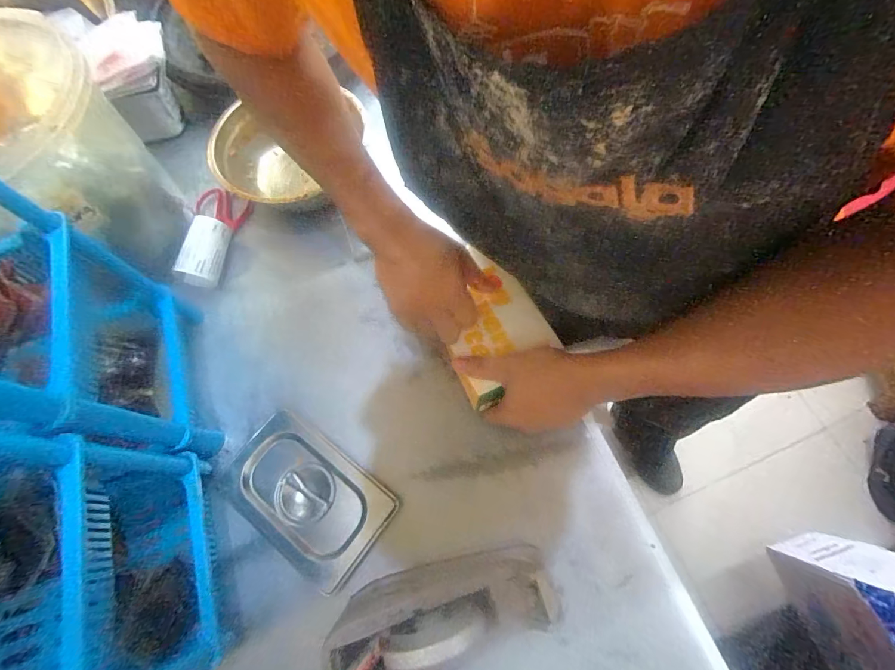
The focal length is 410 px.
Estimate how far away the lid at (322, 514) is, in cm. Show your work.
Edge pixels: (243, 445), (369, 551)
Real size: about 17.7 cm
Apparent size = sqrt((369 - 243)^2 + (551 - 445)^2) = 165 px
Distance from the camera = focal length * real size / apparent size = 410 * 17.7 / 165 = 44.0 cm
